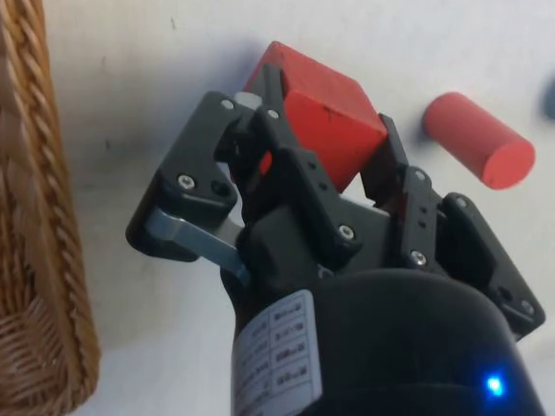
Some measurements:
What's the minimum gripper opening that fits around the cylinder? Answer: 2.9 cm
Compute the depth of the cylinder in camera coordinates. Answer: 29.3 cm
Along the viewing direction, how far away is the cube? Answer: 22.6 cm
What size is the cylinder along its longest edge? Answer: 6.5 cm
